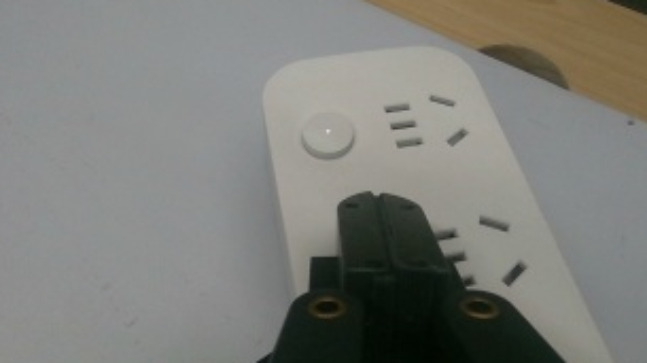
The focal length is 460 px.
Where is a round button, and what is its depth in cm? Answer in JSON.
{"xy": [327, 132], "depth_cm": 12.8}
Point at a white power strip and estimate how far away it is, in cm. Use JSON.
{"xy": [380, 115], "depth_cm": 13.4}
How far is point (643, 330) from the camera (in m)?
0.137
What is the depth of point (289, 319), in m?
0.068
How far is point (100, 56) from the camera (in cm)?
17.9
